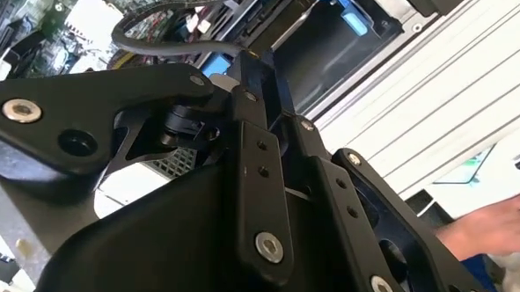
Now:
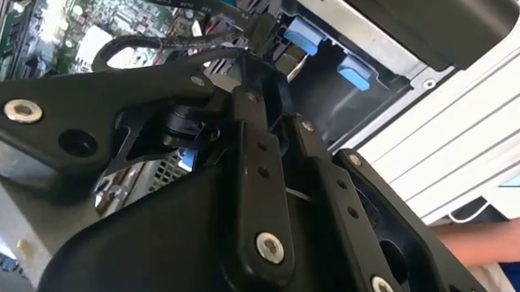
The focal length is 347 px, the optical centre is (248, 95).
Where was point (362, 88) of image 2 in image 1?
[360, 33]
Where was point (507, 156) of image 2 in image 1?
[454, 144]
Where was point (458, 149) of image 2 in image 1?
[415, 136]
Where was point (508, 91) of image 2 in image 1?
[457, 83]
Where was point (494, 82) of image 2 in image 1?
[447, 74]
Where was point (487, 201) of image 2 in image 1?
[432, 198]
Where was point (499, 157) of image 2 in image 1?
[448, 146]
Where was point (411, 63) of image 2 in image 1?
[404, 8]
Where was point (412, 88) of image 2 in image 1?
[403, 31]
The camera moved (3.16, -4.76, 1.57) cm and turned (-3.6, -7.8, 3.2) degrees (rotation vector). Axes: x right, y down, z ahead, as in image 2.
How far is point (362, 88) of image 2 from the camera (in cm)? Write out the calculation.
Same point in image 1: (360, 33)
Lens distortion: small
With the camera's turn undone = (360, 33) rotated by (3.6, 7.8, -3.2) degrees = (412, -2)
Shift in y = -2 - 88 = -90 px
Pixels from centre = -2 - 95 = -97 px
Depth = (focal length * move down - pixels from centre * move ahead) / shift = (347 * (-4.76) - (-97) * 1.57) / (-90) = (-1651.72 - (-152.29)) / (-90) = -1499.43 / (-90) = 16.7 cm
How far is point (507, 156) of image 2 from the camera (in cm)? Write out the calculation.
Same point in image 1: (454, 144)
Lens distortion: small
With the camera's turn undone = (454, 144) rotated by (3.6, 7.8, -3.2) degrees = (524, 112)
Shift in y = 112 - 156 = -44 px
Pixels from centre = 112 - 95 = 17 px
Depth = (focal length * move down - pixels from centre * move ahead) / shift = (347 * (-4.76) - 17 * 1.57) / (-44) = (-1651.72 - 26.69) / (-44) = -1678.41 / (-44) = 38.1 cm
